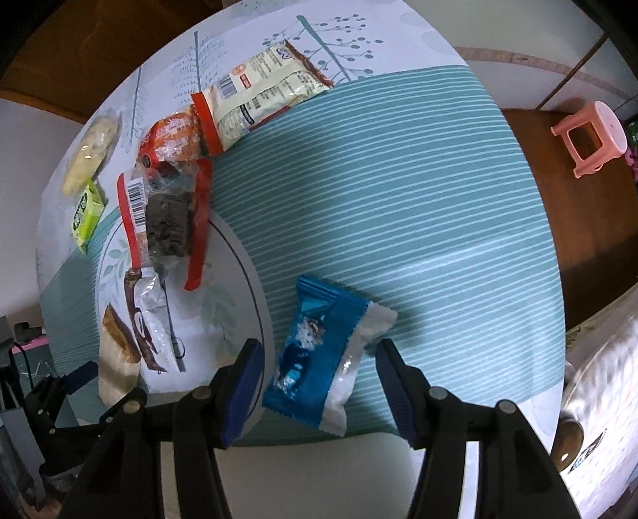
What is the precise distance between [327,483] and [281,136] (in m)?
0.188

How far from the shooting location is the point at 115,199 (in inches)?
6.65

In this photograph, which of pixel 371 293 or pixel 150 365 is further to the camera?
pixel 150 365

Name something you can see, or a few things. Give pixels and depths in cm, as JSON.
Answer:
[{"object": "blue packet", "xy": [318, 353], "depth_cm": 10.7}]

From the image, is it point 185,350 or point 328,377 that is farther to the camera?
point 185,350

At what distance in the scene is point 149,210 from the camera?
5.12 inches

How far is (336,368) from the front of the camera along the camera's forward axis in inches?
4.05

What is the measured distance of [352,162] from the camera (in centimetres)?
12.9

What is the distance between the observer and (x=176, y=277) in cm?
15.0

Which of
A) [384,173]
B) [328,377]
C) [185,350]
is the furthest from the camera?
[185,350]

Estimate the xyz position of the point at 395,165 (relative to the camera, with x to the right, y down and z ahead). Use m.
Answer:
(0.041, -0.051, 0.125)

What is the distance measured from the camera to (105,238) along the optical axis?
171mm

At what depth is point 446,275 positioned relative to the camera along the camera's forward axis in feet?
0.391

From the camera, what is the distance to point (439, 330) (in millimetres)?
119

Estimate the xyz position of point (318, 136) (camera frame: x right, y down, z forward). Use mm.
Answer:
(0, -72, 133)

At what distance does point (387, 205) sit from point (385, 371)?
8.1 centimetres

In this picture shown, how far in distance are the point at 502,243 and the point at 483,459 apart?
4.38 inches

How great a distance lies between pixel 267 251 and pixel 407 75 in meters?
0.144
